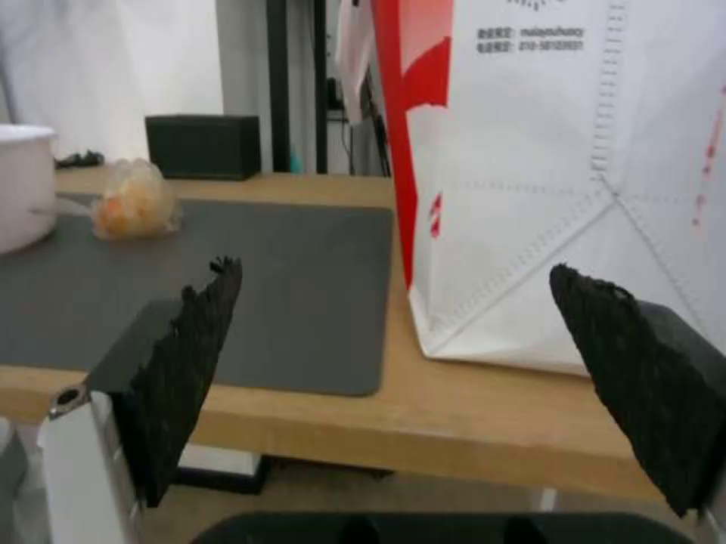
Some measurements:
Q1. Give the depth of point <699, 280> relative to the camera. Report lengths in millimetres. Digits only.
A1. 218

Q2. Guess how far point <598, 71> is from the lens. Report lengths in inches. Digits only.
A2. 8.1

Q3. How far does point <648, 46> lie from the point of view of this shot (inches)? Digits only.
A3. 7.8

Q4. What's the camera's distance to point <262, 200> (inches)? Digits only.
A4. 26.1

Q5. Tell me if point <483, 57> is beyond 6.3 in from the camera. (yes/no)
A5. Yes

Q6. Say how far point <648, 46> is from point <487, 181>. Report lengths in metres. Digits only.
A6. 0.098

